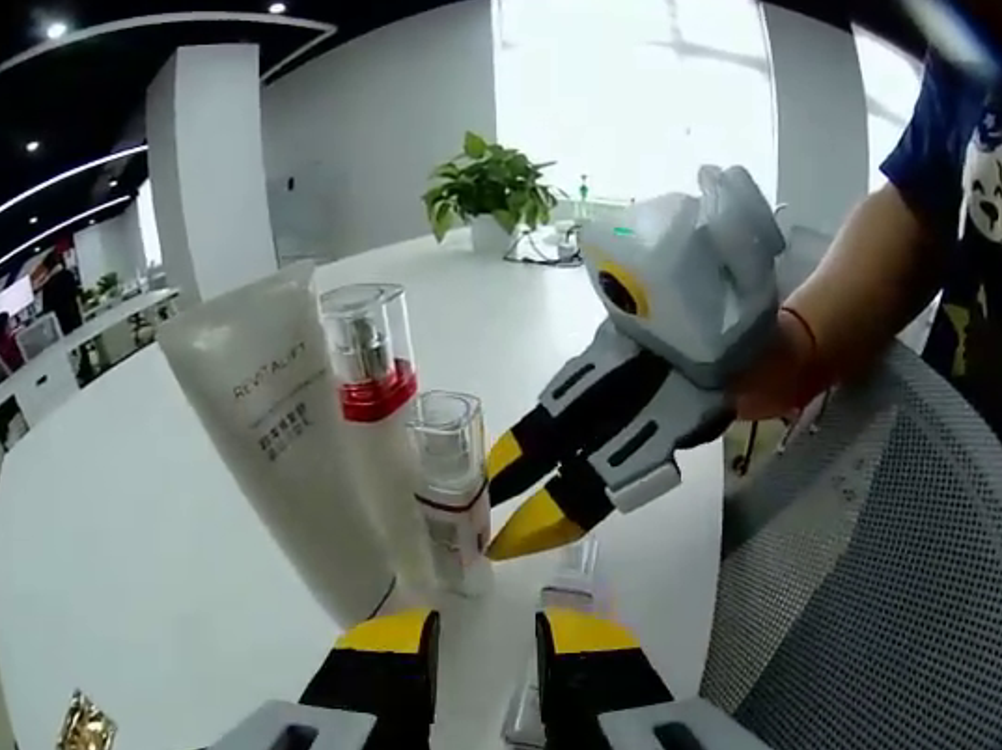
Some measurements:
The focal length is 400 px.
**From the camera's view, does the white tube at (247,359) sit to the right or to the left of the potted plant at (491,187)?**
left

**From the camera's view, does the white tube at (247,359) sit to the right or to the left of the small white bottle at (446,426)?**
left

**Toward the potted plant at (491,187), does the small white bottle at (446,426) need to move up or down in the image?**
up

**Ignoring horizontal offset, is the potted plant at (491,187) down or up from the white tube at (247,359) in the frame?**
up

